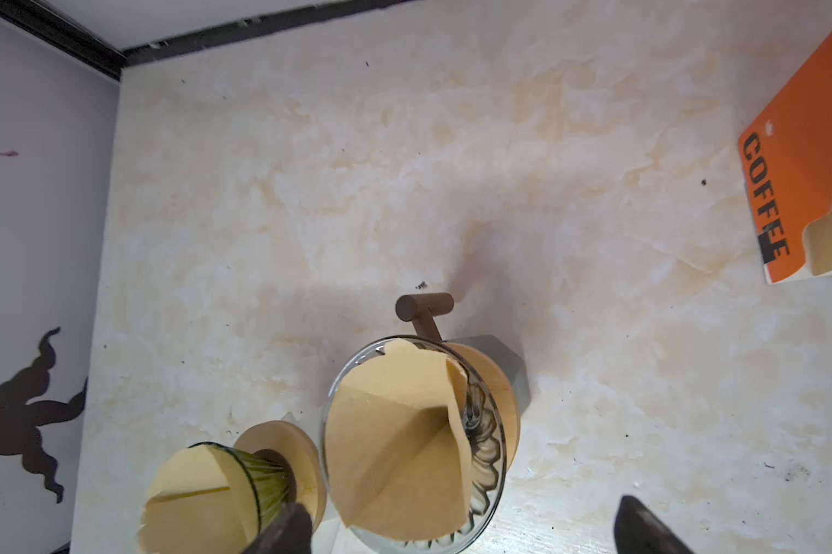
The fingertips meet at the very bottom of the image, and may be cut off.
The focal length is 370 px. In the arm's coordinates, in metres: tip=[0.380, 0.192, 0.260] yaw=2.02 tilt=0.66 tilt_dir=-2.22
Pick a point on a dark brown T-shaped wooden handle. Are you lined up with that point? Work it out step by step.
Dark brown T-shaped wooden handle: pixel (419, 307)
Going straight down, the gripper lands at: (550, 402)
Offset right in the picture ≈ -0.087 m
Offset up in the picture ≈ 0.074 m
Picture right, in the arm's axes = (cos(yaw), sin(yaw)) = (cos(2.02), sin(2.02)) = (-0.434, 0.901)
Picture up, in the arm's axes = (-sin(yaw), cos(yaw)) = (-0.901, -0.434)
Move = offset right * picture right + offset up * picture up = -0.087 * (-0.434, 0.901) + 0.074 * (-0.901, -0.434) = (-0.029, -0.111) m
Goal = tip + move = (0.380, 0.192) + (-0.029, -0.111) = (0.351, 0.081) m
Length of the move = sqrt((-0.029)^2 + (-0.111)^2) = 0.115 m
Lined up (within 0.02 m)? 0.115 >= 0.02, so no
